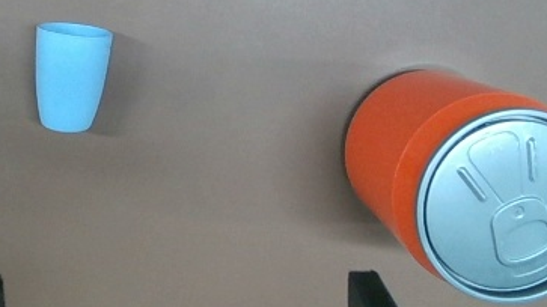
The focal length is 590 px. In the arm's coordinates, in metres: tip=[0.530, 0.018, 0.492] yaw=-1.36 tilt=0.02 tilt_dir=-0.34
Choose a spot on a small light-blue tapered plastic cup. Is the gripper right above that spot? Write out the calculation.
Small light-blue tapered plastic cup: pixel (73, 51)
Spot straight below the gripper: (198, 78)
Offset right in the picture ≈ -0.124 m
Offset up in the picture ≈ 0.037 m
Picture right, in the arm's axes = (cos(yaw), sin(yaw)) = (cos(-1.36), sin(-1.36)) = (0.209, -0.978)
Picture up, in the arm's axes = (-sin(yaw), cos(yaw)) = (0.978, 0.209)
Move = offset right × picture right + offset up × picture up = -0.124 × (0.209, -0.978) + 0.037 × (0.978, 0.209) = (0.010, 0.129) m
New position = tip + move = (0.530, 0.018) + (0.010, 0.129) = (0.540, 0.147) m
Length of the move = √(0.010² + 0.129²) = 0.129 m
Lined up (within 0.02 m)? 0.129 ≥ 0.02, so no
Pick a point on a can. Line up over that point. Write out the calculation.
Can: pixel (488, 184)
Spot straight below the gripper: (198, 78)
Offset right in the picture ≈ 0.240 m
Offset up in the picture ≈ -0.069 m
Picture right, in the arm's axes = (cos(yaw), sin(yaw)) = (cos(-1.36), sin(-1.36)) = (0.209, -0.978)
Picture up, in the arm's axes = (-sin(yaw), cos(yaw)) = (0.978, 0.209)
Move = offset right × picture right + offset up × picture up = 0.240 × (0.209, -0.978) + (-0.069) × (0.978, 0.209) = (-0.017, -0.249) m
New position = tip + move = (0.530, 0.018) + (-0.017, -0.249) = (0.513, -0.231) m
Length of the move = √((-0.017)² + (-0.249)²) = 0.250 m
Lined up already (within 0.02 m)? 0.250 ≥ 0.02, so no
